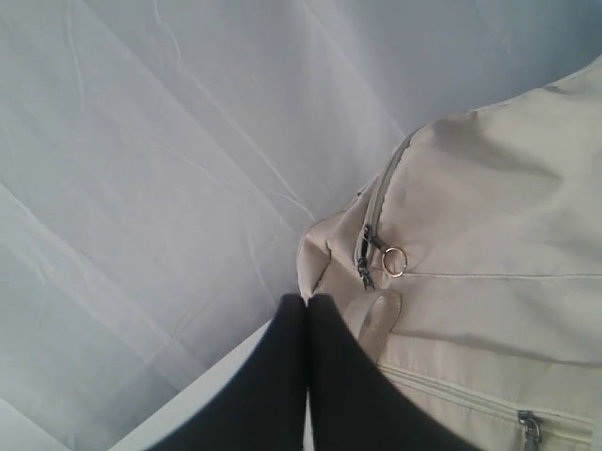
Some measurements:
**Question:** Depth check: is the point at <254, 403> in front of the point at <28, 193> from the camera's point of view? Answer yes or no.
**Answer:** Yes

**Question:** Find the distance between the point at <241, 209> and the camera. Tell me briefly.
**Answer:** The camera is 794 millimeters from the point at <241, 209>.

**Question:** Which of these is closer to the viewer: the point at <293, 196> or the point at <471, 163>? Tell me briefly.
**Answer:** the point at <471, 163>

**Question:** 600 millimeters: is the point at <532, 368> farther than that from the camera? Answer yes or no.
**Answer:** No

**Question:** Given 390 millimeters, is the point at <191, 288> nearer the camera than that? Answer yes or no.
**Answer:** No

**Question:** Measure the straight-line distance from the point at <471, 163> to the point at <191, 288>. Tell me briefly.
**Answer:** Roughly 526 millimeters.

